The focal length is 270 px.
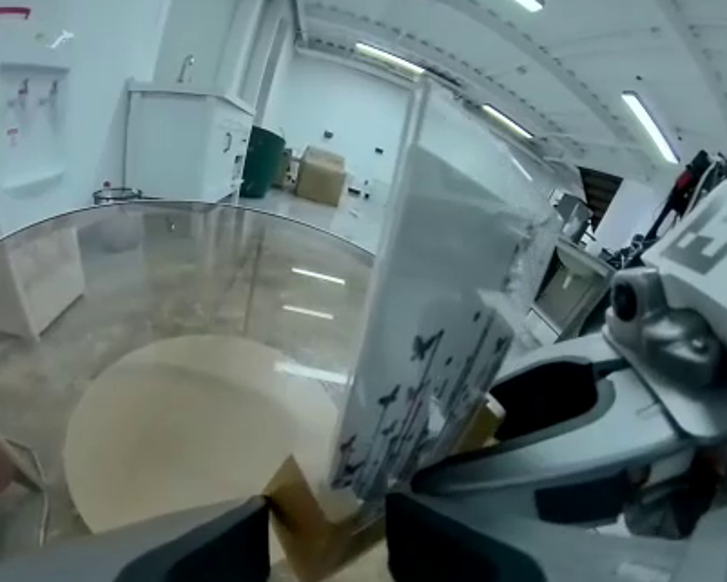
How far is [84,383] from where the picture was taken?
27.4 centimetres

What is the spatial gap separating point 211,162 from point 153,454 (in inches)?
59.17

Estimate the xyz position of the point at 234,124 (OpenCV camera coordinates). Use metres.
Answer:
(-0.745, -1.073, 1.527)

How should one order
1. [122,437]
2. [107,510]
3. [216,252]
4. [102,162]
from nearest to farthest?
[107,510]
[122,437]
[216,252]
[102,162]

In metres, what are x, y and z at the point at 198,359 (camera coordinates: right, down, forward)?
(-0.295, 0.114, 0.423)

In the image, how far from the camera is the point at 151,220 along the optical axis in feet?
1.250

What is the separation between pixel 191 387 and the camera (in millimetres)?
369

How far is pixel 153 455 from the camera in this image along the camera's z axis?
9.94 inches

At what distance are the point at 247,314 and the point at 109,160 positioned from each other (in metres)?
1.328

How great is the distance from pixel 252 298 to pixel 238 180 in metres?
1.895

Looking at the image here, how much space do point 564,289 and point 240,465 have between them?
86.15 inches

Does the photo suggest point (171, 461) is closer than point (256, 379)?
Yes

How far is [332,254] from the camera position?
489 millimetres

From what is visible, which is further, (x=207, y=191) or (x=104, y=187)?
(x=207, y=191)

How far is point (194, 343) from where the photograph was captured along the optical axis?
0.454 m

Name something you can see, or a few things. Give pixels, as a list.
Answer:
- clear panel [436,332]

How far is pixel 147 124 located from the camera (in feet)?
3.555

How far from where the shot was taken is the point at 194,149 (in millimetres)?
1204
